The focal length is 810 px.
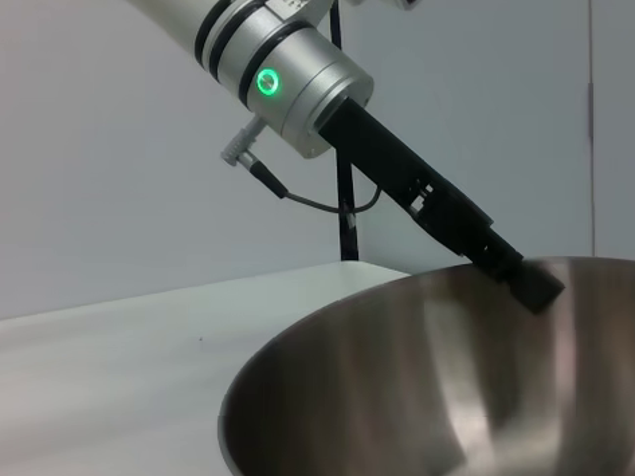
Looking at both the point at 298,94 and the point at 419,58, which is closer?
the point at 298,94

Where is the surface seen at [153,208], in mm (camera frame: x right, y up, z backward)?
(-180, 33, -901)

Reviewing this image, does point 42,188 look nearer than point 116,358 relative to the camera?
No

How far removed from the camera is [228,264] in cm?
95.7

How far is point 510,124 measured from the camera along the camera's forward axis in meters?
0.74

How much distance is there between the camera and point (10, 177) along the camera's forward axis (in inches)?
32.48

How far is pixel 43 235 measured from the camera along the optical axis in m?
0.85

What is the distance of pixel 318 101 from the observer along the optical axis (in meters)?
0.41

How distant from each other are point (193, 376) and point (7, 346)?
213 millimetres

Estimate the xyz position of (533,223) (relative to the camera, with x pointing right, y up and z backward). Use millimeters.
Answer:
(198, 13, -737)

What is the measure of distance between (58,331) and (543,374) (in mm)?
519

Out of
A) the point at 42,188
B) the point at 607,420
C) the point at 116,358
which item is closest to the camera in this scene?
the point at 607,420

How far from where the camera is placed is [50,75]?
82.7 centimetres

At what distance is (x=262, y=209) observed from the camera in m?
0.97

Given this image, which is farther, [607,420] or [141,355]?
[141,355]

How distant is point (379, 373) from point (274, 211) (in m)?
0.58

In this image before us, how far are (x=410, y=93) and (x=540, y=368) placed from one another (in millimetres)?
519

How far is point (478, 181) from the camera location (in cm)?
79.6

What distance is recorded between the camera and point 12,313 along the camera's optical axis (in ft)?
2.78

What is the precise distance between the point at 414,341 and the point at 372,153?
0.324ft

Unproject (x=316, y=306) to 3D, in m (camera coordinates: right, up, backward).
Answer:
(-0.001, -0.069, -0.817)

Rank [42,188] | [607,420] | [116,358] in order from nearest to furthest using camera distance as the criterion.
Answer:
[607,420] → [116,358] → [42,188]

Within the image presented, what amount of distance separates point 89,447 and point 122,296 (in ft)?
1.33
